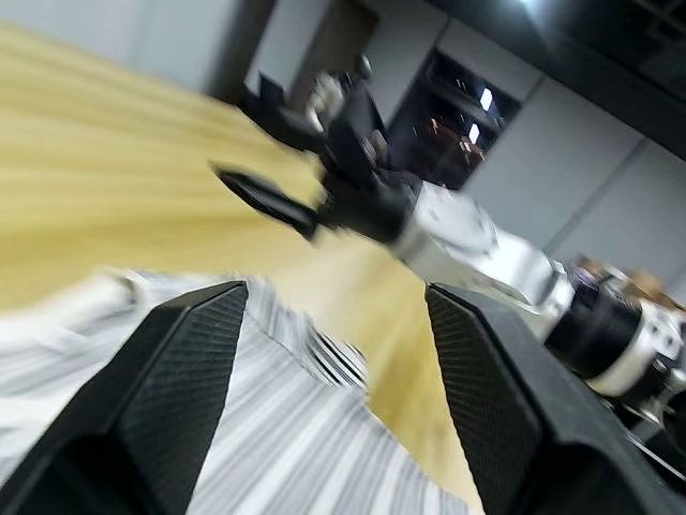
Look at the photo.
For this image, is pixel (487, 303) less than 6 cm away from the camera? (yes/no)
no
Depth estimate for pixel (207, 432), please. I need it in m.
0.078 m
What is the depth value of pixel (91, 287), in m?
0.258 m
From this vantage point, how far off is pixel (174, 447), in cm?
6.3 cm
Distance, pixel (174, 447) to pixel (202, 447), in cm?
1.3 cm
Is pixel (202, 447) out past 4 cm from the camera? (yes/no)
yes
